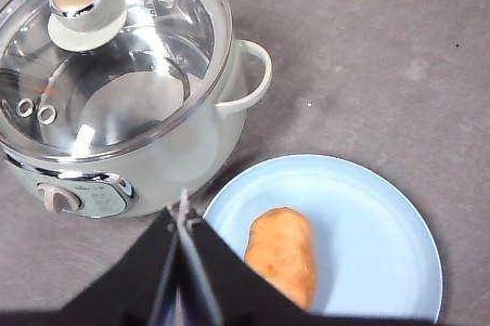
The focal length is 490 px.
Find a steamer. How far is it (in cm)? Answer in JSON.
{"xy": [200, 150], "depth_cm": 42.5}
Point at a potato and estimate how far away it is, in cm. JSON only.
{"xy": [282, 253], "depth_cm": 38.7}
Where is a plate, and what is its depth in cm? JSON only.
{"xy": [373, 229], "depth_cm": 43.2}
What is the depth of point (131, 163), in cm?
38.9
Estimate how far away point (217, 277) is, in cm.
9.1
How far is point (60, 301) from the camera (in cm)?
46.3
